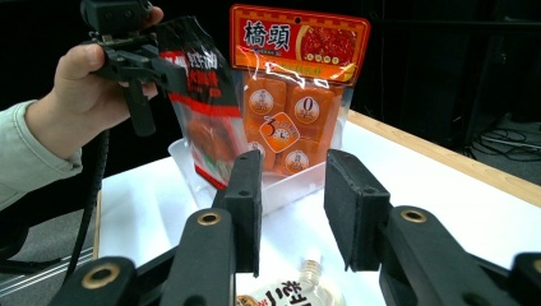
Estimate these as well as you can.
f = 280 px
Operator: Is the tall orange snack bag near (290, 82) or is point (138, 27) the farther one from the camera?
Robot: The tall orange snack bag near (290, 82)
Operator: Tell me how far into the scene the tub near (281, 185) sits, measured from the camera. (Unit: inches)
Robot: 15 in
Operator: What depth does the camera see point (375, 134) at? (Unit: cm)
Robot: 55 cm
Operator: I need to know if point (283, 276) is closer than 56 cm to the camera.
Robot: Yes
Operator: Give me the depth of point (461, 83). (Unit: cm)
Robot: 137 cm
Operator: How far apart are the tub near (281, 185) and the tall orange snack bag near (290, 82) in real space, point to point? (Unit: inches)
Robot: 6 in
